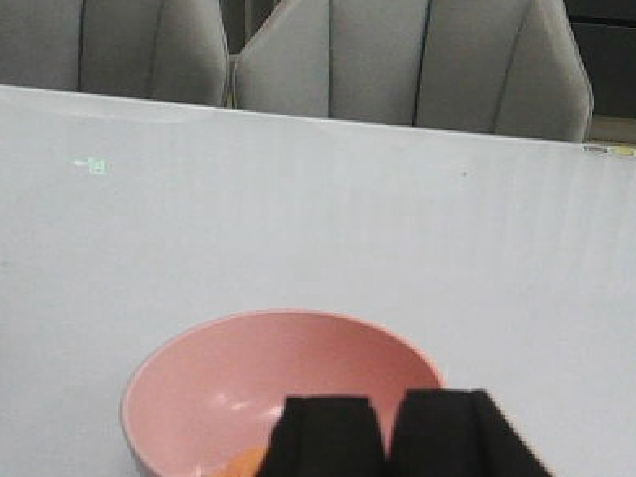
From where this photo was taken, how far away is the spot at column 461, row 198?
690 mm.
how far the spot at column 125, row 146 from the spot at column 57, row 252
215 mm.
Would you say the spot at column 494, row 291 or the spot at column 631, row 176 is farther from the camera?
The spot at column 631, row 176.
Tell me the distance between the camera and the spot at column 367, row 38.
1107 mm.
